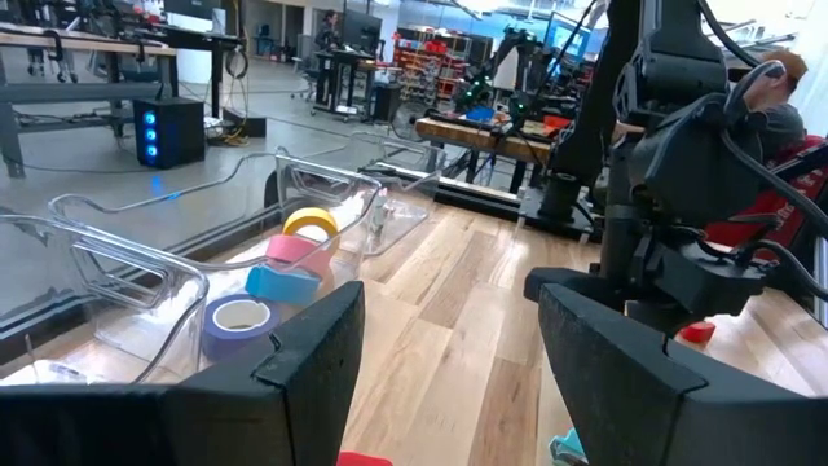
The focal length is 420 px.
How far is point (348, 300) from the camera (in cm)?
9.2
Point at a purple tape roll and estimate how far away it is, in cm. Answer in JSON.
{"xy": [242, 317], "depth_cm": 33.4}
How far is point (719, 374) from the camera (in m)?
0.062
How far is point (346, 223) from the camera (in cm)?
59.2
